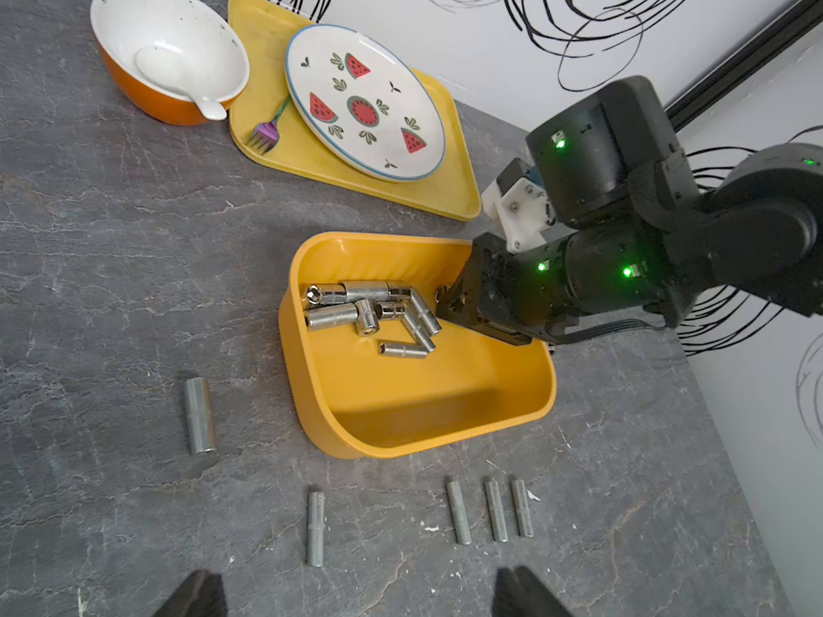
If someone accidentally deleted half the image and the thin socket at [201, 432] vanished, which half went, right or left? Left.
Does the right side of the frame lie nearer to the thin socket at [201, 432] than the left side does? No.
